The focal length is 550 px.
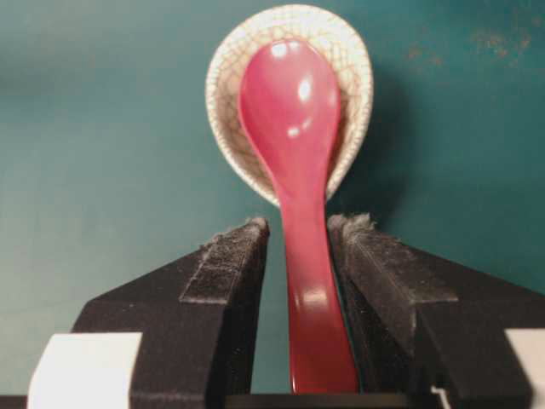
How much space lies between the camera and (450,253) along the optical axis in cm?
19.5

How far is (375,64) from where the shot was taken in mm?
237

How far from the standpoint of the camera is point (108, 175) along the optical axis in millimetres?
238

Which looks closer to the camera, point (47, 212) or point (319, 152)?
point (319, 152)

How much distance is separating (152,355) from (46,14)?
26.4 centimetres

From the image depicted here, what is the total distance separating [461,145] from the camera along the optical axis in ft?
0.697

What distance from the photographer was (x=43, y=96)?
26.6 cm

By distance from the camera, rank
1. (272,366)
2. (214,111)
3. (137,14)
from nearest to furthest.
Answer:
(272,366), (214,111), (137,14)

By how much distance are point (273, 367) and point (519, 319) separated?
4.47 inches

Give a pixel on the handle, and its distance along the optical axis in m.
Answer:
[311, 290], 0.167 m

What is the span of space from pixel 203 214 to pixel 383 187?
0.071 meters

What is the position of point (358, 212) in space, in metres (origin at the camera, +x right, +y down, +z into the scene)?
(0.033, 0.000, 0.208)

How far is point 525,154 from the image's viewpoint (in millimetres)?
206

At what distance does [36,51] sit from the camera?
0.280 m

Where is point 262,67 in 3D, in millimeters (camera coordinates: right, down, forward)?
(-2, -56, 215)

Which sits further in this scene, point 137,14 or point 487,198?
point 137,14

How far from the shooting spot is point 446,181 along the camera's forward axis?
207 millimetres

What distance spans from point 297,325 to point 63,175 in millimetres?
136
